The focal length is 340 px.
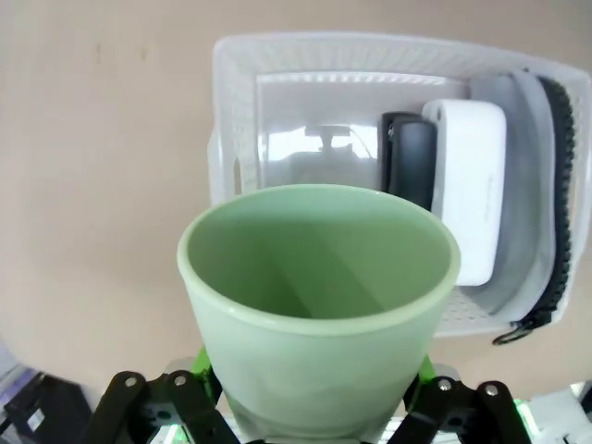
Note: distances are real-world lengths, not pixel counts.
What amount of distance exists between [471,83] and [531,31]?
0.294ft

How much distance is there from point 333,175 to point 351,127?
4.3 cm

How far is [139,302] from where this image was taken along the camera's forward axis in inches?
14.20

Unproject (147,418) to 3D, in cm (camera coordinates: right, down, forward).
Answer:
(-4.5, 5.8, 8.8)

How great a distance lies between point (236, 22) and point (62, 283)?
1.273 feet

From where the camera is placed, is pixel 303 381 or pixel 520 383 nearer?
pixel 303 381

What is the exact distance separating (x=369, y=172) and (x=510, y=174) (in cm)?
11.4

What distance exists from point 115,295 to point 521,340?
1.529 feet

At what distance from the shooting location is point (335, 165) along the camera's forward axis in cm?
27.6

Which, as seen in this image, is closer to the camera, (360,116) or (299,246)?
(299,246)

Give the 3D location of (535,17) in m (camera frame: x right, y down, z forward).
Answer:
(0.219, -0.193, 0.197)

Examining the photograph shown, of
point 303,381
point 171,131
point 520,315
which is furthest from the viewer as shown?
point 171,131

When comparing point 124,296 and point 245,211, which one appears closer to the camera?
point 245,211

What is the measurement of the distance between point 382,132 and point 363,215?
16.0 cm

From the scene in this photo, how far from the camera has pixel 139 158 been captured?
30.9 cm

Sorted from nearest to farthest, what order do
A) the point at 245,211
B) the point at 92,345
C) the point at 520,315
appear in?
1. the point at 245,211
2. the point at 520,315
3. the point at 92,345

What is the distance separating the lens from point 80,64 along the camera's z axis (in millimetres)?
290

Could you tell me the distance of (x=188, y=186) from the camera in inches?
12.09

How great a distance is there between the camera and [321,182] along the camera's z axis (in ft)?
0.928

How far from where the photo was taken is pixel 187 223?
0.319 meters

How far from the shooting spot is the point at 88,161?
32.1cm

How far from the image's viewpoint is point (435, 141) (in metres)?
0.212

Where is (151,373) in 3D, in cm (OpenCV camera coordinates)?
(-18.4, 18.6, 39.4)
